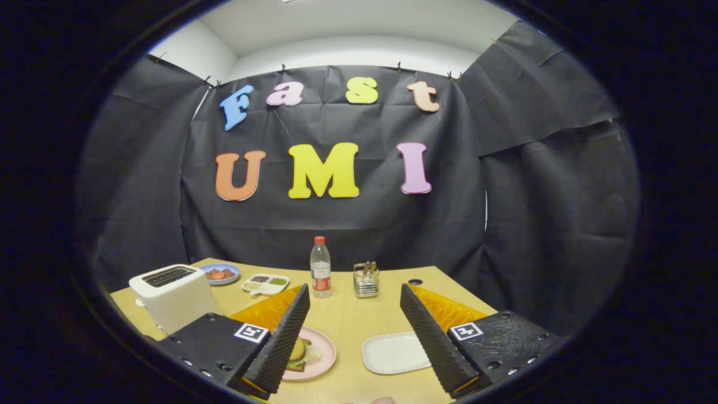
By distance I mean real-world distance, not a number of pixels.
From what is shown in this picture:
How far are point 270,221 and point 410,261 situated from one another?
0.77 m

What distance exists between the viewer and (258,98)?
90.5 centimetres

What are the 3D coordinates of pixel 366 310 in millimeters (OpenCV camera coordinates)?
(19, 348, 447)

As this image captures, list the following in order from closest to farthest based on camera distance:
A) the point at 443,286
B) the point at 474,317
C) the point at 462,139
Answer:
the point at 474,317
the point at 443,286
the point at 462,139

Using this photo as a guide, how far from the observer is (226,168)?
34.04 inches

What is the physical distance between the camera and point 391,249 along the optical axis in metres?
0.94

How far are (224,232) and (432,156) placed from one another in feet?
4.08

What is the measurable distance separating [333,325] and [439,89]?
1.52 metres

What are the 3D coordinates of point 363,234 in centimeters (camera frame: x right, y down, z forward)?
(2.0, 18.3, 93.2)

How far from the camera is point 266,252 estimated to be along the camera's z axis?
867mm

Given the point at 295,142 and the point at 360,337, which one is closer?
the point at 360,337

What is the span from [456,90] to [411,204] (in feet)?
3.32

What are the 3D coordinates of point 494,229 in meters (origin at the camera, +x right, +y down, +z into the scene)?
(0.733, 0.173, 0.826)

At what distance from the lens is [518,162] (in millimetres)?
646

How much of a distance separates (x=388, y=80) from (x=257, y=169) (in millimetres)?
1035

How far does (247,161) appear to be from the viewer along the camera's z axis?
893mm

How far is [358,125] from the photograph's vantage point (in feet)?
3.17

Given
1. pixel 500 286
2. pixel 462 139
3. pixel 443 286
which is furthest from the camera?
pixel 462 139

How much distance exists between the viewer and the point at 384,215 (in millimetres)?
943

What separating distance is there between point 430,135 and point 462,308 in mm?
1081

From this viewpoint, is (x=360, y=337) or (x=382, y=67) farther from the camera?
(x=382, y=67)

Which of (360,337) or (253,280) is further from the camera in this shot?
(253,280)

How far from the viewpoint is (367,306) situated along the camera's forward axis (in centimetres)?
47.0
